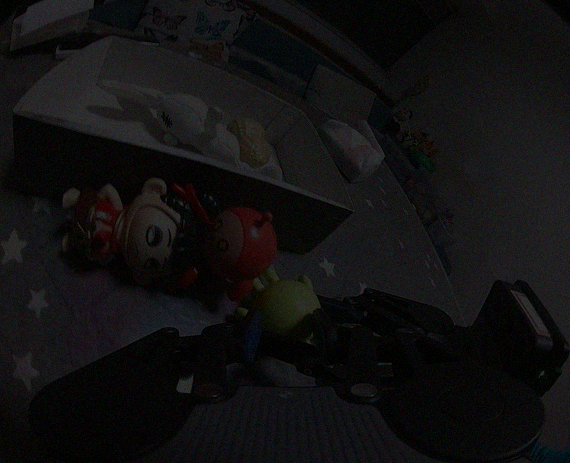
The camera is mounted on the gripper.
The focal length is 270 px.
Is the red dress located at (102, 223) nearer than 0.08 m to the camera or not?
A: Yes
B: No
B
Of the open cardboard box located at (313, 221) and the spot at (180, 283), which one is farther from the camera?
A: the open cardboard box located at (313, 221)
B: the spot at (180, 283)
A
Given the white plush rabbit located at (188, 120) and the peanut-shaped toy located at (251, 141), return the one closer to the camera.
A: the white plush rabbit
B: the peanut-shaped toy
A
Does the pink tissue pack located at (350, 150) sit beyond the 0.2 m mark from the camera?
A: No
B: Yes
B
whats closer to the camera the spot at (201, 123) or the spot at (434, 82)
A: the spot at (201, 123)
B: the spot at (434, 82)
A
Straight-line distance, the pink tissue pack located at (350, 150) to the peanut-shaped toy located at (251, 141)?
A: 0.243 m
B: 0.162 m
A
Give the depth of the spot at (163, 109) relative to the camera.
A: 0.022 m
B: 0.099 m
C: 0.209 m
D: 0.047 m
C
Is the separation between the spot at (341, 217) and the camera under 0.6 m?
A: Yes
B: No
A
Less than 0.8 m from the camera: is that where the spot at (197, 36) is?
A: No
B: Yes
A
